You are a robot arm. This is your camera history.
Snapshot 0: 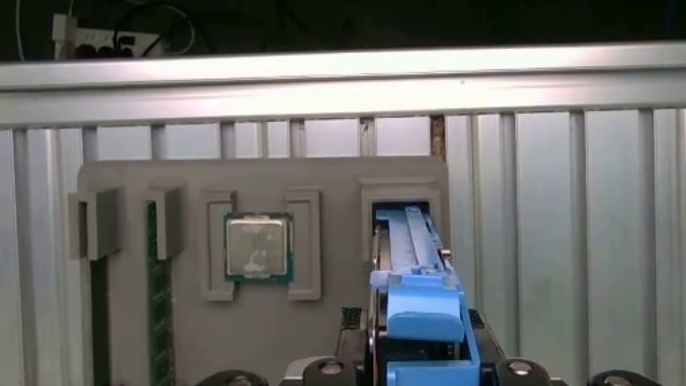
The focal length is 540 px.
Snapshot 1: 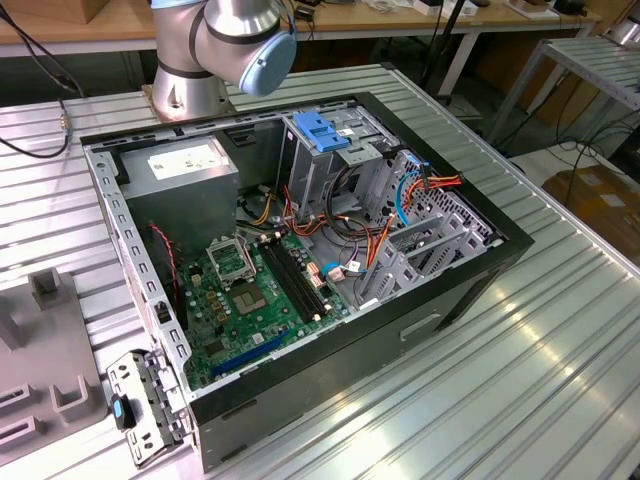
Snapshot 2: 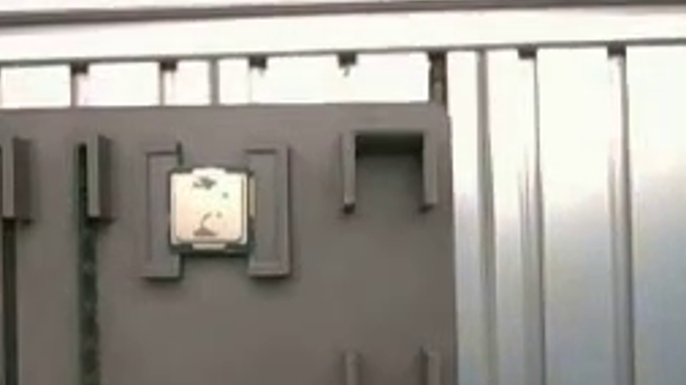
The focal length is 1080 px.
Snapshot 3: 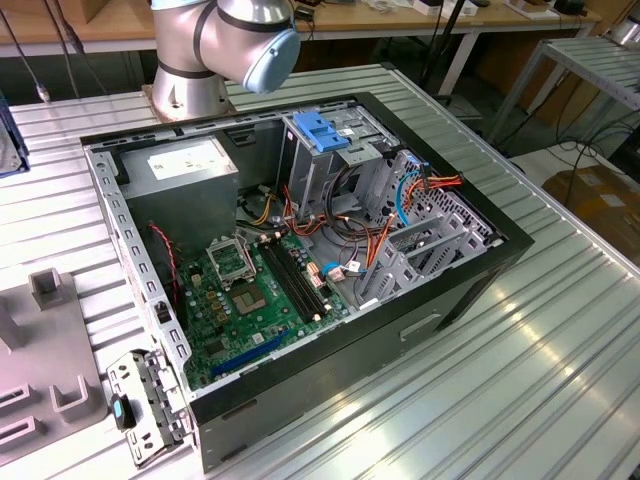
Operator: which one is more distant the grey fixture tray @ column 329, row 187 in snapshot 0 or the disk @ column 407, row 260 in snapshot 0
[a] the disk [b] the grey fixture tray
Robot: [b] the grey fixture tray
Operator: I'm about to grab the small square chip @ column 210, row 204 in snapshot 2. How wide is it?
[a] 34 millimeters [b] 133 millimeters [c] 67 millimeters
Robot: [a] 34 millimeters
